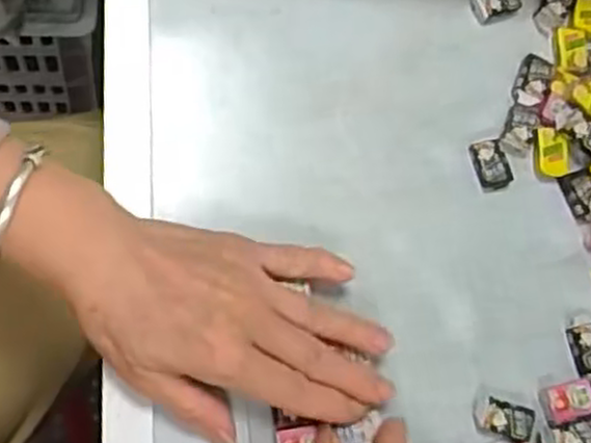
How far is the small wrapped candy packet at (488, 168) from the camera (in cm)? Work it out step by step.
Opposite edges: (482, 140), (500, 190)
Real size ≈ 3.0 cm
Apparent size = √((500 - 482)² + (190 - 140)²) = 53 px
Focal length ≈ 770 px
Depth = focal length · real size / apparent size = 770 · 3.0 / 53 = 43.6 cm
